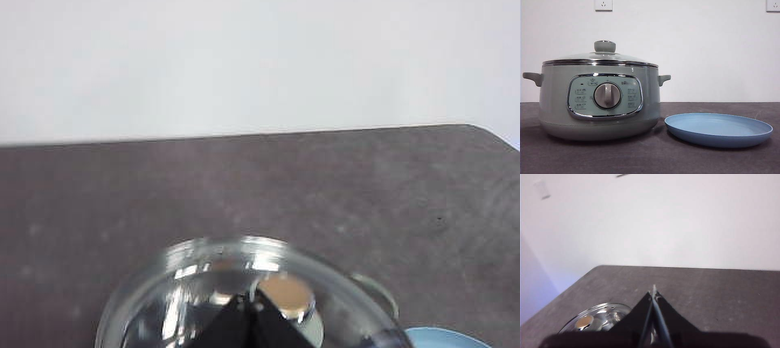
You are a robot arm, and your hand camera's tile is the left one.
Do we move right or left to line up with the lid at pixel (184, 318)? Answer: Left, no doubt.
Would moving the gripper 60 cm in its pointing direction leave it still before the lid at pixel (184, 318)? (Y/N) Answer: N
